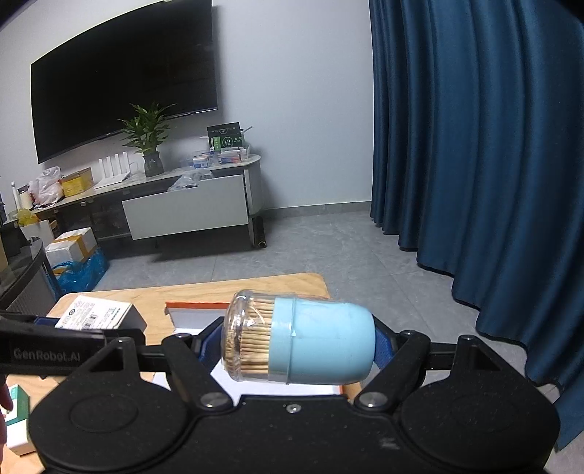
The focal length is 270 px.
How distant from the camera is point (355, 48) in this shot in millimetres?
1162

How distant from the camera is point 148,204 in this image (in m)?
1.04

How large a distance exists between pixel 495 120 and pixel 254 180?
40.02 inches

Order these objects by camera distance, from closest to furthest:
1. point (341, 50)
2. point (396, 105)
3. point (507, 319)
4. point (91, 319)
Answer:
point (91, 319), point (507, 319), point (396, 105), point (341, 50)

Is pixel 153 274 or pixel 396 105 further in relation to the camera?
pixel 153 274

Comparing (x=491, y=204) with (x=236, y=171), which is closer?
(x=491, y=204)

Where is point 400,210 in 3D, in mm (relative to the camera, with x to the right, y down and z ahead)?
(535, -238, 1295)

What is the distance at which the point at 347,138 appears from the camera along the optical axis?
4.701 ft

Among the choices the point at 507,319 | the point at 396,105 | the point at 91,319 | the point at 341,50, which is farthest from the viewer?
the point at 341,50

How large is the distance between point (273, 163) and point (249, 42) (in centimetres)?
73.4

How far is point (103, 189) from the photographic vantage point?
1134 millimetres

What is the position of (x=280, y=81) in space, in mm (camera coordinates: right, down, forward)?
(-74, -944, 1242)

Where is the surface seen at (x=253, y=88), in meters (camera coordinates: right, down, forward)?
(-0.223, -0.904, 1.248)

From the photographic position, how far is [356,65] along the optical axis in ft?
3.98

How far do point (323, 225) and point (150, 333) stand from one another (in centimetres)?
127.3

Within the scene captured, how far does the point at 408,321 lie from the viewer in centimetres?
82.5

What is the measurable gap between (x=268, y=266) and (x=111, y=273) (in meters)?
0.85

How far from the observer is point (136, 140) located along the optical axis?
110.5 centimetres

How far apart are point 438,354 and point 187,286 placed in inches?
16.99

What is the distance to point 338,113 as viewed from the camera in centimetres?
135.6

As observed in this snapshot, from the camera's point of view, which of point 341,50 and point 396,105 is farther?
point 341,50

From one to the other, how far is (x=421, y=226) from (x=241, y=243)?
87.8 centimetres

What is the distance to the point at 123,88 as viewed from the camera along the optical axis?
3.453 ft
